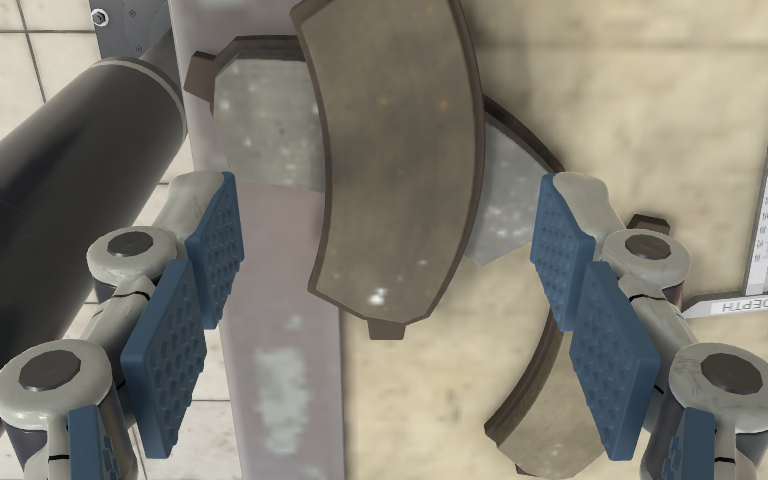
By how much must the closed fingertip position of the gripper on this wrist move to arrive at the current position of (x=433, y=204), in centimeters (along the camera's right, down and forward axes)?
(1.2, -1.1, 3.6)

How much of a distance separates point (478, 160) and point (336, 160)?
3.6 centimetres

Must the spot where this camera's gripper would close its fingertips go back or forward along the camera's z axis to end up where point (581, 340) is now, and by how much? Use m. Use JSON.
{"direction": "back", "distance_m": 0.020}

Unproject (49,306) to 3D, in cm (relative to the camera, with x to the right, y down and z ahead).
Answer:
(-19.9, 4.0, 40.1)

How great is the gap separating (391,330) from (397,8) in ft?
0.307

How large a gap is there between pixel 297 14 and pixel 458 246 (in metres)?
0.073

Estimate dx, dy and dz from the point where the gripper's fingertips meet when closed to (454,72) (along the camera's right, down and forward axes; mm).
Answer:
(16, -41, 17)

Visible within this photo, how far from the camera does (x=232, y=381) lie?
23.7 centimetres

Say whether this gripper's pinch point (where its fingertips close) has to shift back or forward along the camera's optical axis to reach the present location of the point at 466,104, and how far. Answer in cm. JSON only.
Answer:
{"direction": "forward", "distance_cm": 2.2}

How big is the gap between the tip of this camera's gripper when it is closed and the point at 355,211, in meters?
0.039

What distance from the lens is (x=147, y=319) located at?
0.338ft

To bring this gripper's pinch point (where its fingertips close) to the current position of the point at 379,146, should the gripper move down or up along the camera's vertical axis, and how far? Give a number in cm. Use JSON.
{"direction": "up", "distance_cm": 2.5}

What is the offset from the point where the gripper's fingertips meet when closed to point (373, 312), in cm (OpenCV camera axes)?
(-0.4, 1.9, 5.5)

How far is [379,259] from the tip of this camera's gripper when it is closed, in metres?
0.045

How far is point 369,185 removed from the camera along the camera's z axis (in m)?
0.173

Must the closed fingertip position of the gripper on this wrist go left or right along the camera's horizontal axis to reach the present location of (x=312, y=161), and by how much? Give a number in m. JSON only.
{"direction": "left", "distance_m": 0.020}

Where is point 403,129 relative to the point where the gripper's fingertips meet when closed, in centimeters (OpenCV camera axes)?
(0.4, -2.9, 2.5)

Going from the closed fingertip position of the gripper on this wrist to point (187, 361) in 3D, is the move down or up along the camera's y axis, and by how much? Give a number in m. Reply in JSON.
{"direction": "down", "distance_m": 0.019}

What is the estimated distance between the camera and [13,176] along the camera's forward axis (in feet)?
1.440

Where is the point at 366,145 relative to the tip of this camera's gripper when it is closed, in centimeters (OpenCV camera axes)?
(-0.5, -2.6, 2.7)
